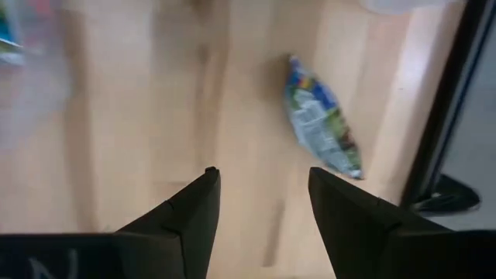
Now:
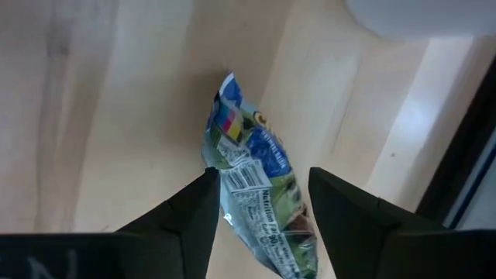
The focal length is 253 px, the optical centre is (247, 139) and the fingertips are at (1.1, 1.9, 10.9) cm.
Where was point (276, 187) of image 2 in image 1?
[330, 116]
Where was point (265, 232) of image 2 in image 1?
[326, 147]
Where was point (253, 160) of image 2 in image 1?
[315, 101]
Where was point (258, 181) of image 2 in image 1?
[318, 115]
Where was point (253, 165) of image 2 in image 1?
[315, 105]
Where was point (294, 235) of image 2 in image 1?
[344, 145]
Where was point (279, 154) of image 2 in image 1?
[332, 96]
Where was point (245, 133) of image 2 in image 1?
[312, 86]
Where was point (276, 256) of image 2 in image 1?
[335, 160]
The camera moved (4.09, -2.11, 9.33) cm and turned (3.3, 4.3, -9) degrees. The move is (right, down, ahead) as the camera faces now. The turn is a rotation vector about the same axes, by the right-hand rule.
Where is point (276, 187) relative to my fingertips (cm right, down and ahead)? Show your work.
Match in image 1: (330, 116)
Lens distortion: small
Without the rotation = (330, 116) rotated by (-3.3, -4.3, 9) degrees = (311, 142)
Disparity in y = 142 - 187 = -45 px
Pixels from centre = 142 - 139 = 3 px
Depth = (focal length * move down - pixels from centre * move ahead) / disparity = (253 * (-2.11) - 3 * 9.33) / (-45) = (-533.83 - 27.99) / (-45) = -561.82 / (-45) = 12.5 cm
Right of the camera = (x - centre x) * depth / focal length = (276 - 247) * 12.5 / 253 = 1.4 cm
Down from the camera = (y - centre y) * depth / focal length = (187 - 139) * 12.5 / 253 = 2.4 cm
Offset = (right, down, depth) - fingertips = (1.4, 2.4, 12.5) - (1.1, 1.9, 10.9) = (0.3, 0.5, 1.6) cm
Would the fingertips close on that exact spot? maybe
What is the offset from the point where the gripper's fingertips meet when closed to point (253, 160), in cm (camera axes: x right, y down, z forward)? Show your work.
Match in image 1: (315, 101)
Lens distortion: small
Without the rotation = (315, 101) rotated by (-3.3, -4.3, 9) degrees = (299, 126)
Disparity in x = 299 - 253 = 46 px
Pixels from centre = 299 - 247 = 52 px
Depth = (focal length * move right - pixels from centre * move ahead) / disparity = (253 * 4.09 - 52 * 9.33) / 46 = (1034.77 - 485.16) / 46 = 549.61 / 46 = 11.9 cm
Right of the camera = (x - centre x) * depth / focal length = (253 - 247) * 11.9 / 253 = 0.3 cm
Down from the camera = (y - centre y) * depth / focal length = (160 - 139) * 11.9 / 253 = 1.0 cm
Offset = (right, down, depth) - fingertips = (0.3, 1.0, 11.9) - (1.1, 1.9, 10.9) = (-0.8, -0.9, 1.0) cm
Would the fingertips close on that exact spot? maybe
